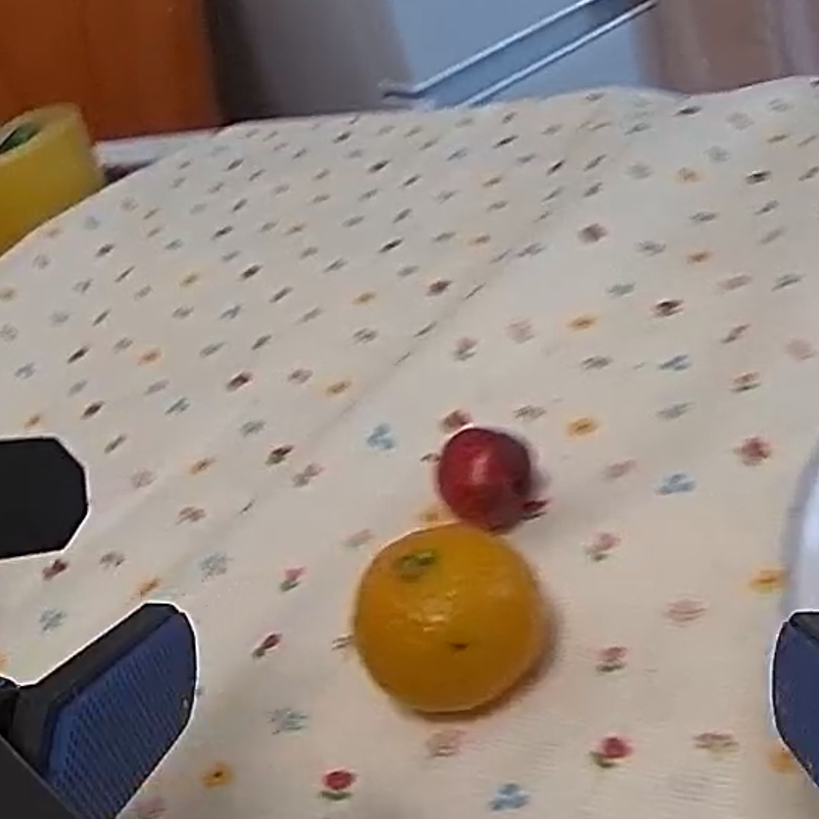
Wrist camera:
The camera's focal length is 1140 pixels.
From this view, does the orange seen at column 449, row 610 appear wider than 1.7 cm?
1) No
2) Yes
2
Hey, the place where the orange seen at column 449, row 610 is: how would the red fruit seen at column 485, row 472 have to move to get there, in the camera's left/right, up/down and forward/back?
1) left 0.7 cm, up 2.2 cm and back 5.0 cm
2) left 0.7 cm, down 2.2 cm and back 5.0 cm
2
